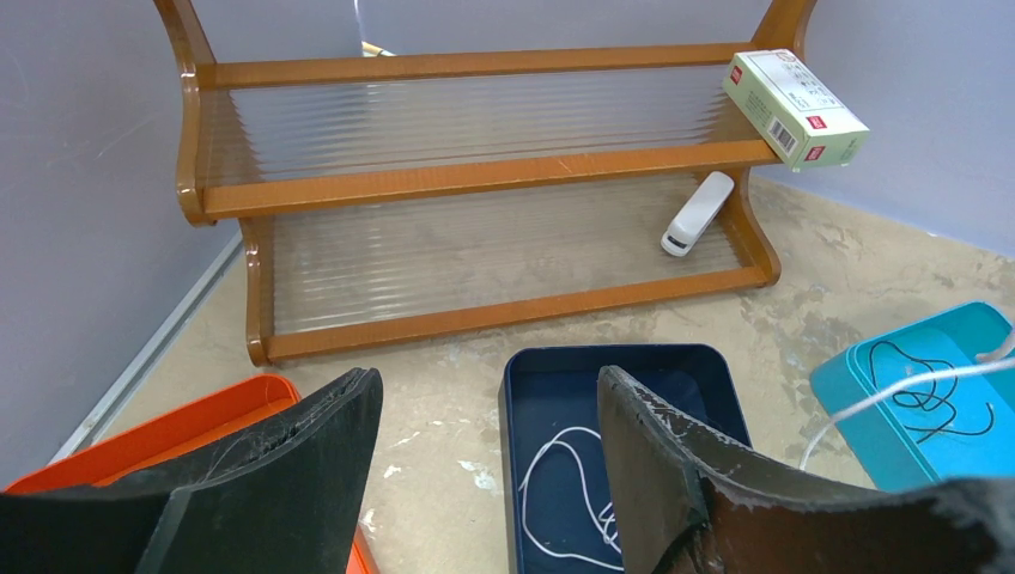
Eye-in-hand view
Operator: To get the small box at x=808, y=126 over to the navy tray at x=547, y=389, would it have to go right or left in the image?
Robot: left
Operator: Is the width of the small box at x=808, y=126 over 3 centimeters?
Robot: yep
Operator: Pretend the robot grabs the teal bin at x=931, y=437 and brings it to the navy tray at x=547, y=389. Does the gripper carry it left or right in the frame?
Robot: left
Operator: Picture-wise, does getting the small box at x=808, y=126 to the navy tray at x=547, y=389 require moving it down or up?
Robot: down
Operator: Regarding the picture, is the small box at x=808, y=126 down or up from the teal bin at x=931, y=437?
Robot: up
